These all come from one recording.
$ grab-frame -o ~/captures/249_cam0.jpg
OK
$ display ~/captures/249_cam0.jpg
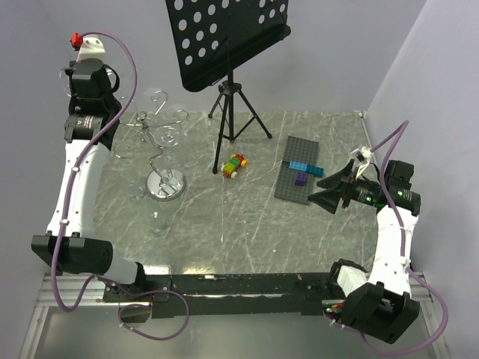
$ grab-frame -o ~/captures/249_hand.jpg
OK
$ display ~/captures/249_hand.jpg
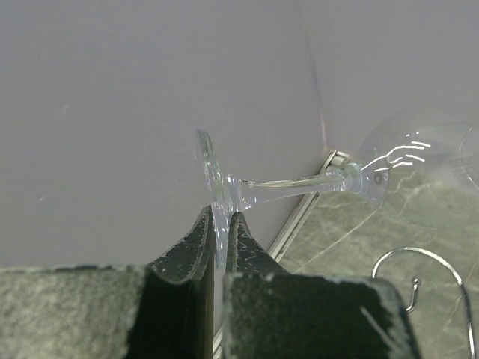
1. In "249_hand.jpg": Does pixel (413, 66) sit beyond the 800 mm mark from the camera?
no
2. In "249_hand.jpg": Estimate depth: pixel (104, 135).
283 mm
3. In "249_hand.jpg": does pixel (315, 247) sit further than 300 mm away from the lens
yes
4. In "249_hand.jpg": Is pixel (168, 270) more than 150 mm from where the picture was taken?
no
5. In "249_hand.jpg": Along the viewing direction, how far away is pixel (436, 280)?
470 mm
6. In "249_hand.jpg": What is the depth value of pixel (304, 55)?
495 mm
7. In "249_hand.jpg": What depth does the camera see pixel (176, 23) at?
300 mm
